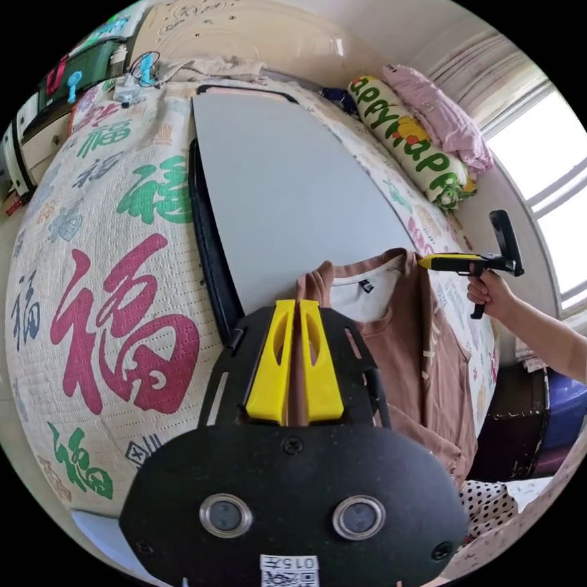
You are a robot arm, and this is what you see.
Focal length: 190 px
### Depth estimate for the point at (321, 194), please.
Around 40.3 centimetres

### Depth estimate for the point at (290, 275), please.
Around 29.2 centimetres

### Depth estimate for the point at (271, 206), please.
Around 32.7 centimetres

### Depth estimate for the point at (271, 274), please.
Around 28.1 centimetres

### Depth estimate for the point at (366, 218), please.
Around 44.6 centimetres

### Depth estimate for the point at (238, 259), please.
Around 26.7 centimetres

